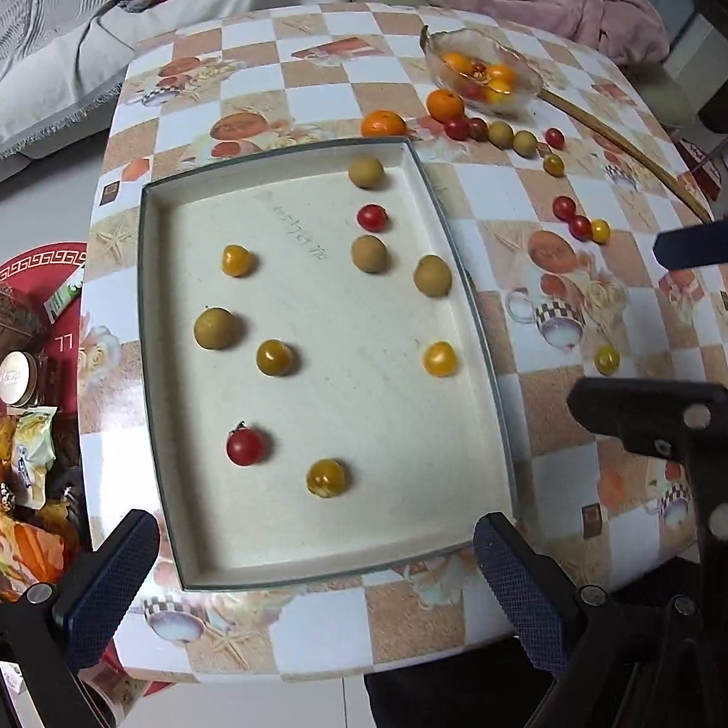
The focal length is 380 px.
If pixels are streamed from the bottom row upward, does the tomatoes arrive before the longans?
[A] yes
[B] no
A
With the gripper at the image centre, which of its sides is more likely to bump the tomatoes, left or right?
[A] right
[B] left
B
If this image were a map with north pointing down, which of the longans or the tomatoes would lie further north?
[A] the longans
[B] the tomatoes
B
